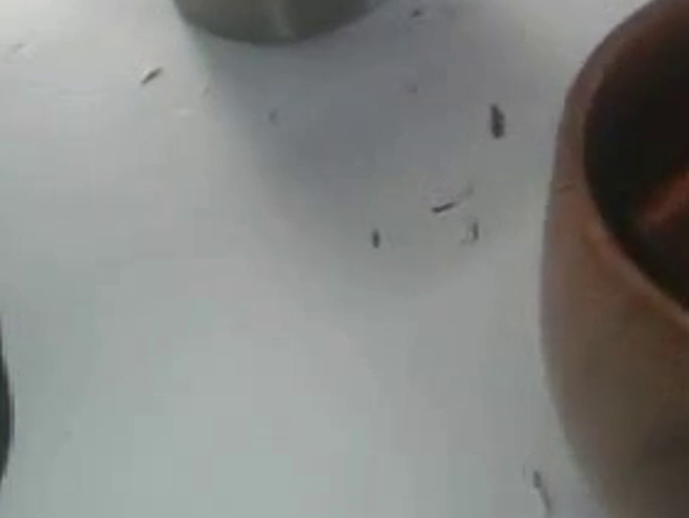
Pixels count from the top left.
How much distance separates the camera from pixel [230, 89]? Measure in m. 0.266 m
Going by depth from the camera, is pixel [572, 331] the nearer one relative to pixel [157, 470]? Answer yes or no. yes
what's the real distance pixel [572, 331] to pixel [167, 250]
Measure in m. 0.111 m
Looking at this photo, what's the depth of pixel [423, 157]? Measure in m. 0.245 m
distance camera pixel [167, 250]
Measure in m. 0.243 m
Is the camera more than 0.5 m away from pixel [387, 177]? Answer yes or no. no
